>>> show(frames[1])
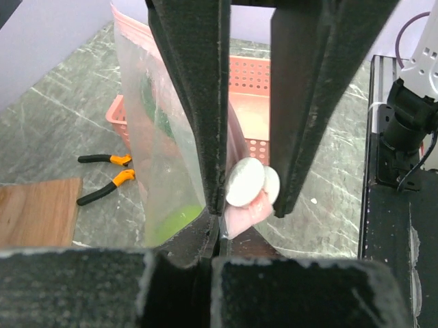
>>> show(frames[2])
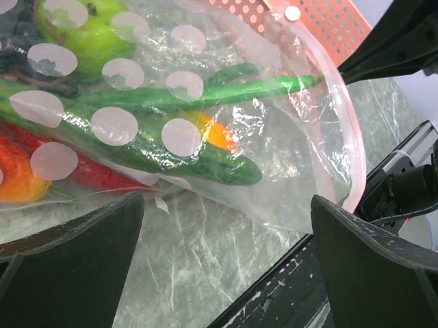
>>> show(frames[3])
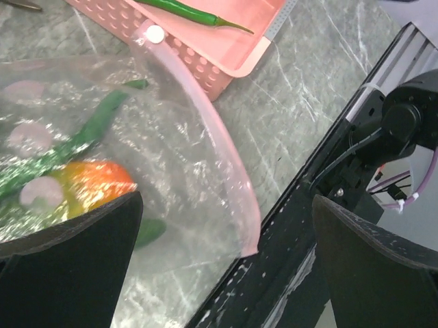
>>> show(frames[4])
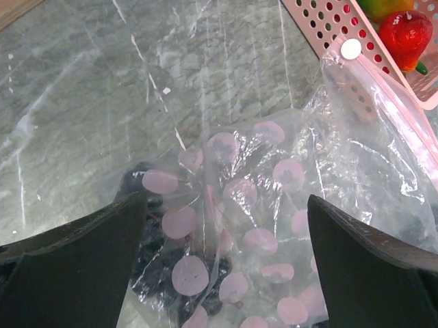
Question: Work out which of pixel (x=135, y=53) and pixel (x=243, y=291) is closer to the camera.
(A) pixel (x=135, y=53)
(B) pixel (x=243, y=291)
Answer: B

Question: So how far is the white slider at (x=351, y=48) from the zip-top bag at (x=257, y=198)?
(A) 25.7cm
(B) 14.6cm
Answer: B

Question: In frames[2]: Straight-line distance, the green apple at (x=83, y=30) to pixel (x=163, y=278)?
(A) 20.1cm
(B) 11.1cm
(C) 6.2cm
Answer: A

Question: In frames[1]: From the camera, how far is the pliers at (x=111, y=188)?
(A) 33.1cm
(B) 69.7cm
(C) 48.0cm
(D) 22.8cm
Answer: C

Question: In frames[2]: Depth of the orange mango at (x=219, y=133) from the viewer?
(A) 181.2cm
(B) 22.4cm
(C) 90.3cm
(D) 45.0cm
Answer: B

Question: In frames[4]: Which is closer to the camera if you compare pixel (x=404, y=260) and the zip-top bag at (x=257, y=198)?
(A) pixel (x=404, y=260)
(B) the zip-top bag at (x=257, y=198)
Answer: A

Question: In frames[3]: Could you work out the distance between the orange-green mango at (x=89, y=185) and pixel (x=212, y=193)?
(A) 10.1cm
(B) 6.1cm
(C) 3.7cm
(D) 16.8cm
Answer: A

